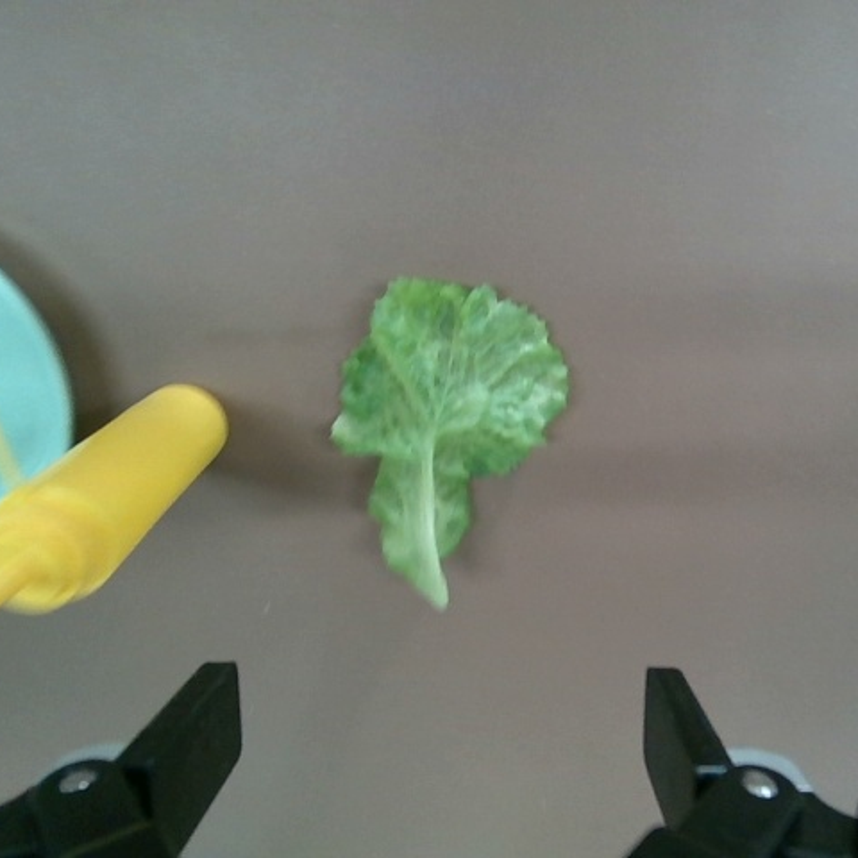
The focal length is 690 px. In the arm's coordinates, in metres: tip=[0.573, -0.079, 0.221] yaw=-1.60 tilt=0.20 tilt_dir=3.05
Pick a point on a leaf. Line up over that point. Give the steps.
Leaf: pixel (456, 383)
Spot straight below the gripper: (473, 421)
Offset right in the picture: about -0.009 m
Offset up in the picture: about 0.021 m
Picture right, in the arm's axes = (cos(yaw), sin(yaw)) = (cos(-1.60), sin(-1.60)) = (-0.029, -1.000)
Picture up, in the arm's axes = (-sin(yaw), cos(yaw)) = (1.000, -0.029)
Move = offset right * picture right + offset up * picture up = -0.009 * (-0.029, -1.000) + 0.021 * (1.000, -0.029) = (0.021, 0.008) m
Target = tip + move = (0.573, -0.079) + (0.021, 0.008) = (0.594, -0.071) m
Length of the move = sqrt(0.021^2 + 0.008^2) = 0.022 m
Lined up already (within 0.02 m)? 0.022 >= 0.02, so no
